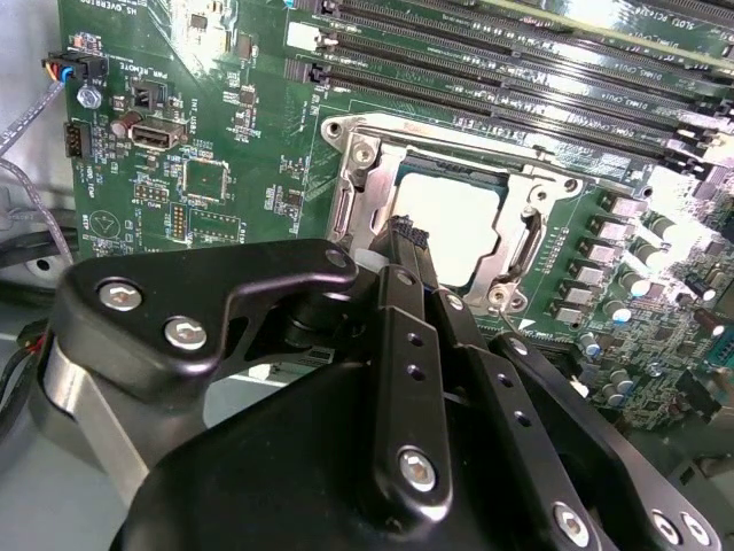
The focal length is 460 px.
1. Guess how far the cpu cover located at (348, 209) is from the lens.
approx. 0.174 m
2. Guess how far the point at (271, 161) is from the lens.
approx. 0.172 m
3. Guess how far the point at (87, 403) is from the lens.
approx. 0.072 m
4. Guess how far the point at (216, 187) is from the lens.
approx. 0.178 m
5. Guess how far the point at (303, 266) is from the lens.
approx. 0.106 m
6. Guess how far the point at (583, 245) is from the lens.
approx. 0.188 m
